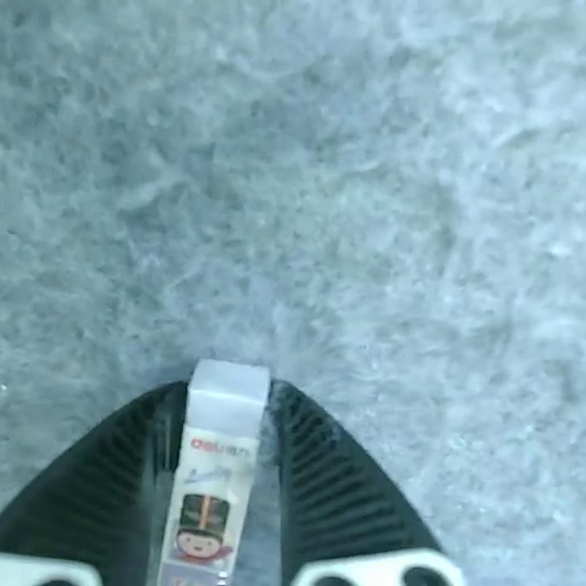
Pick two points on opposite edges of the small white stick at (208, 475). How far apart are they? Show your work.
Real span ≈ 1.5 cm
Opposite edges: (176, 470), (252, 483)
Apparent span = √((252 − 176)² + (483 − 470)²) = 77 px
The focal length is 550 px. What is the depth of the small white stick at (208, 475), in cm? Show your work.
Depth = focal length × real span / apparent span = 550 × 1.5 / 77 = 10.7 cm
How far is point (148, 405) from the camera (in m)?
0.111
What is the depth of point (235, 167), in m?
0.108
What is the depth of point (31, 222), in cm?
11.4
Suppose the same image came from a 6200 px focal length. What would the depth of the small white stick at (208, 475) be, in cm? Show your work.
Depth = focal length × real span / apparent span = 6200 × 1.5 / 77 = 120.8 cm
